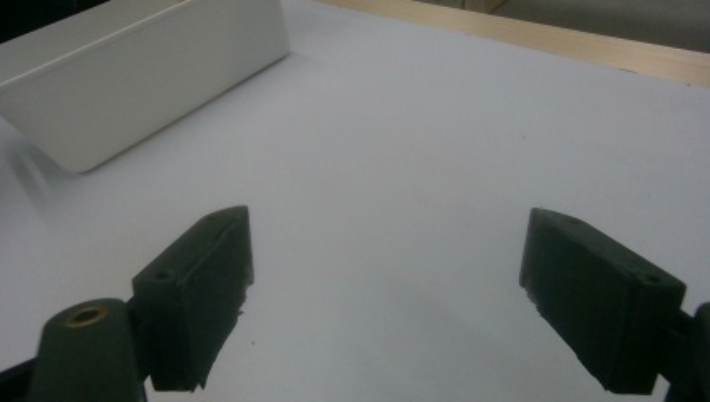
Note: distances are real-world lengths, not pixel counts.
the point at (580, 200) to the point at (288, 298) straight line	19.2 cm.
camera range to the point at (385, 371)	18.3 cm.
depth of the point at (399, 352)	18.8 cm.
